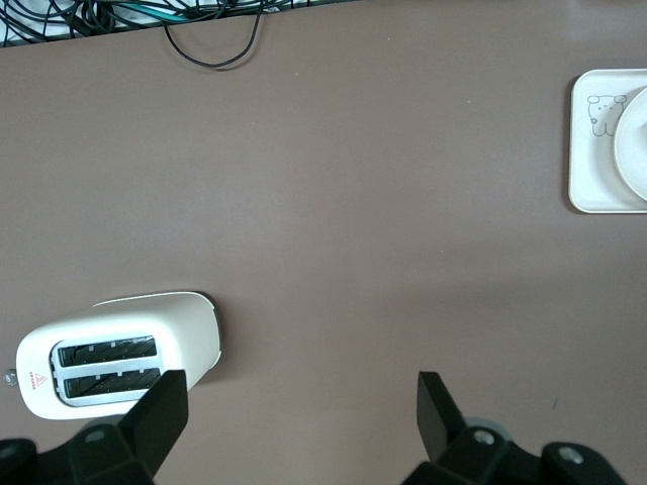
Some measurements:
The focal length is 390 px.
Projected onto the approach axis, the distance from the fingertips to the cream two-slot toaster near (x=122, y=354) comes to 0.345 m.
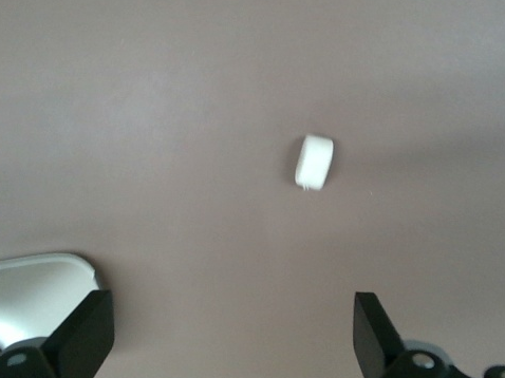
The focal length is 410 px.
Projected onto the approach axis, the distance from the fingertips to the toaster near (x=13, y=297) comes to 0.268 m.
